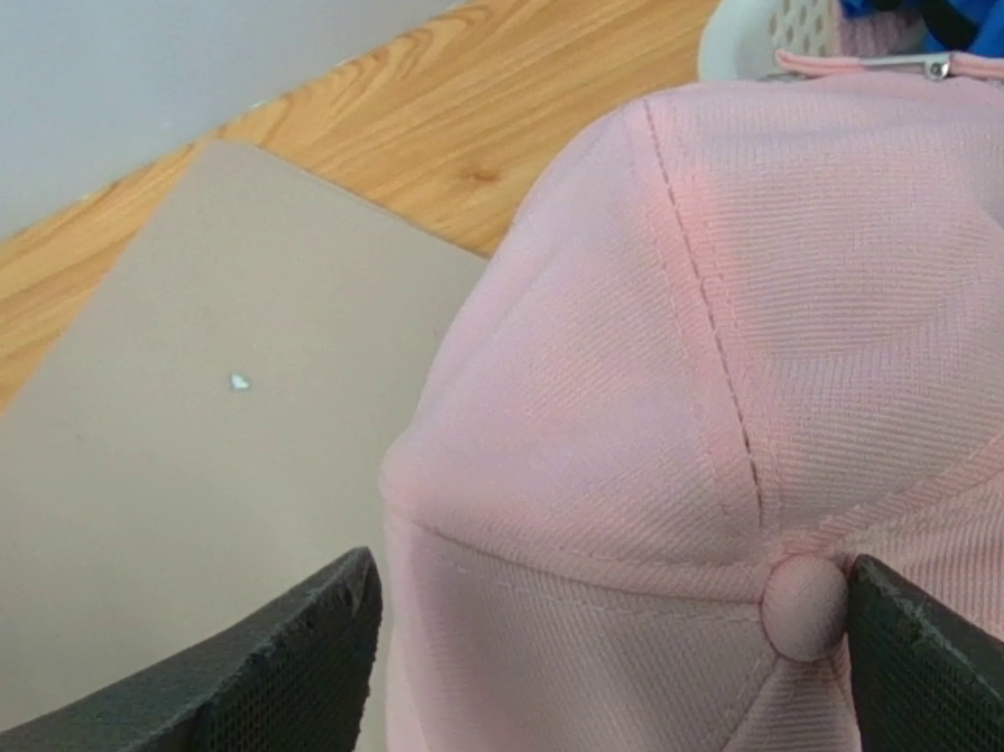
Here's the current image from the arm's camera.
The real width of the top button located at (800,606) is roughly 0.5 inches.
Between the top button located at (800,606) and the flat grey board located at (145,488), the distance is 13.3 inches.
